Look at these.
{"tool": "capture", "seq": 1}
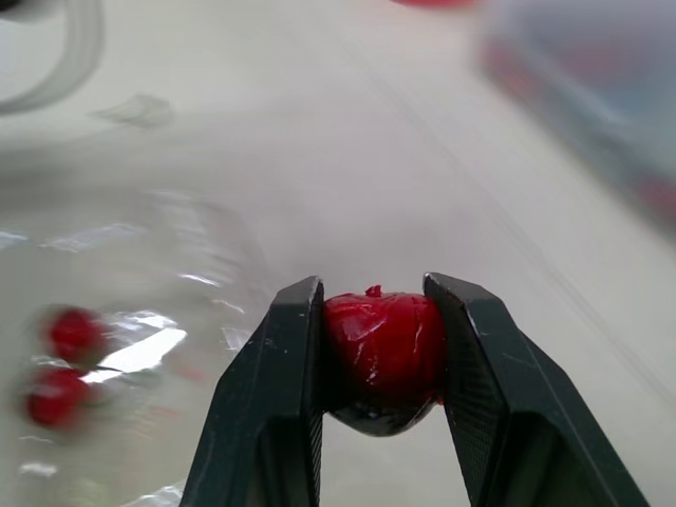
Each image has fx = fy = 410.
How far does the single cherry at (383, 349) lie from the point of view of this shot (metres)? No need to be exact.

0.08 metres.

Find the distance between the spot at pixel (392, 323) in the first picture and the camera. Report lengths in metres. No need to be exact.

0.08 metres.

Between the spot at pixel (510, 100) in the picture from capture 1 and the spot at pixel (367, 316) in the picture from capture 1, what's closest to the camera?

The spot at pixel (367, 316) in the picture from capture 1.

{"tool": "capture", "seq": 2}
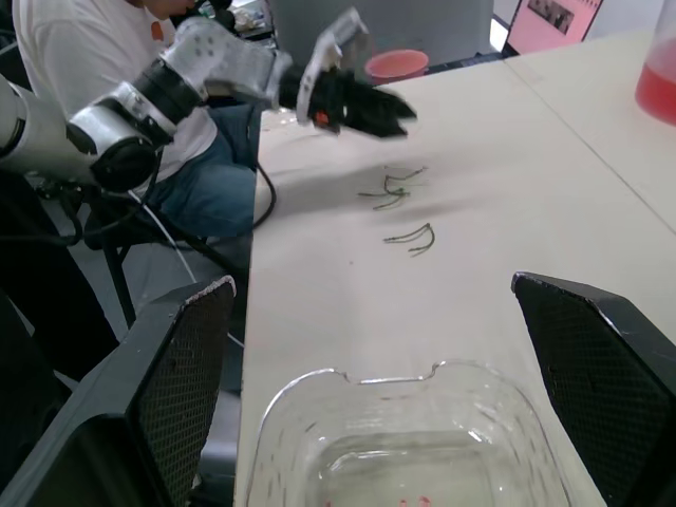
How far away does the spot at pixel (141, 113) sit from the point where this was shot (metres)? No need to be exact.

0.40 metres.

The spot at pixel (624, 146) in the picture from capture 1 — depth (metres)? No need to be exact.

0.31 metres.

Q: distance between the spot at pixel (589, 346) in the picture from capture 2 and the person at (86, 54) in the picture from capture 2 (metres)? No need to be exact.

0.96 metres.

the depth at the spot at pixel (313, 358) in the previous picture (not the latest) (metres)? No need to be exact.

0.07 metres.

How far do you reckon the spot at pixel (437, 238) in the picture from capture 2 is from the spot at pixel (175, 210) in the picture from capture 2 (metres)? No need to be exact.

0.71 metres.

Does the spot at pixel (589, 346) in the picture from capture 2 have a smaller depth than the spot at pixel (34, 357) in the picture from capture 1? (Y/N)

Y.

